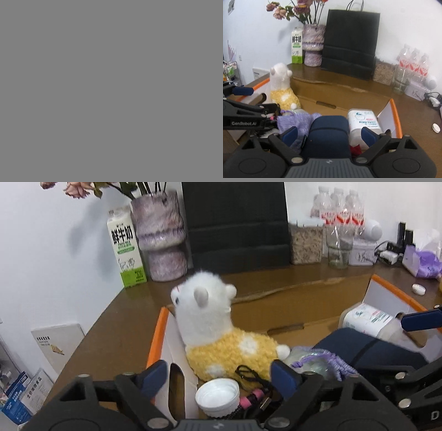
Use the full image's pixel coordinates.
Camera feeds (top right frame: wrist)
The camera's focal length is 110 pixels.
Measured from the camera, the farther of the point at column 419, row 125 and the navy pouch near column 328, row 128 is the point at column 419, row 125.
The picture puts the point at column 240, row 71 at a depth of 125 cm.
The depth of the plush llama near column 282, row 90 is 24 cm.
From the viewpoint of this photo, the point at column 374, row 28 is 39 cm away.
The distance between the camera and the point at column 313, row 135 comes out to 16 cm.
